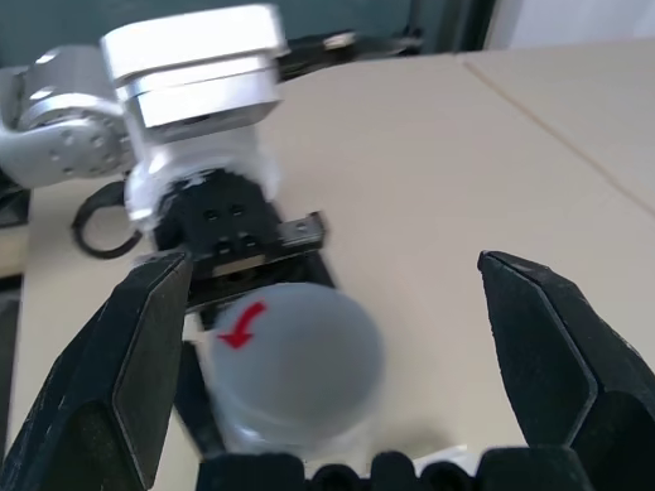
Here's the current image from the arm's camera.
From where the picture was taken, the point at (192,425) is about 17.0 cm away.
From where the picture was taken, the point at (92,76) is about 23.9 cm away.
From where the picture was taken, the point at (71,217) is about 44.4 cm away.
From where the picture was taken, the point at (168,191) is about 19.5 cm away.
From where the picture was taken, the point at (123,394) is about 8.1 cm away.
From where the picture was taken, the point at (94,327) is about 9.1 cm away.
